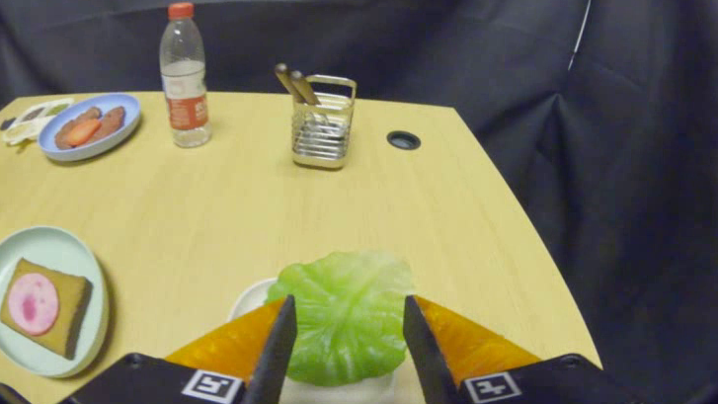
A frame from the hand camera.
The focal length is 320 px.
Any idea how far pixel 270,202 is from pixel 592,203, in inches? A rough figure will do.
It's about 28 in.

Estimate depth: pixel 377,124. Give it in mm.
About 539 mm.

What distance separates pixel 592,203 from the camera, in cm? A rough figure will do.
Pixel 592,203 sits about 61 cm away.

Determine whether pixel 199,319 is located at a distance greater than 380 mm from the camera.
No

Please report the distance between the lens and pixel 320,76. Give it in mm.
Estimated at 421 mm.

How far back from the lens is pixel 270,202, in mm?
Roughly 369 mm.

